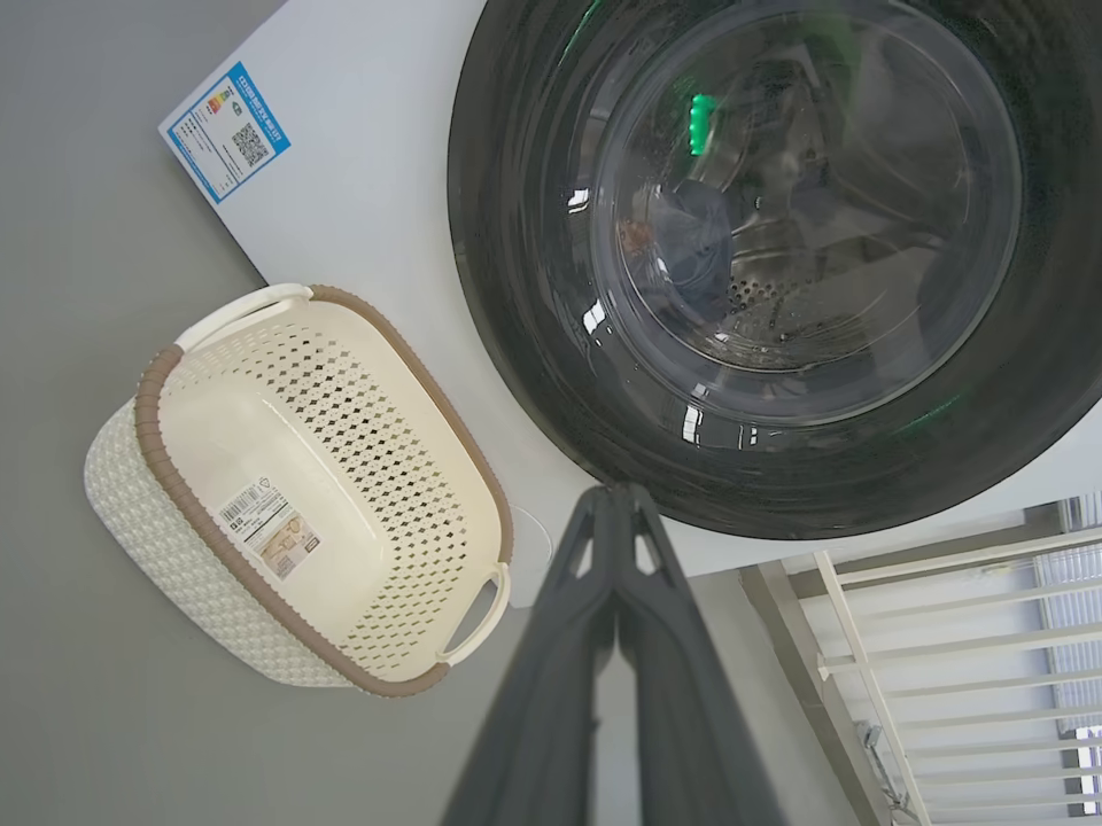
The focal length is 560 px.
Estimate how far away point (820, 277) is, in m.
0.41
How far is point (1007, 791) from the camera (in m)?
1.62
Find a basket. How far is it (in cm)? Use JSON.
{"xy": [292, 489], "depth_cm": 47.7}
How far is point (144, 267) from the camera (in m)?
0.42
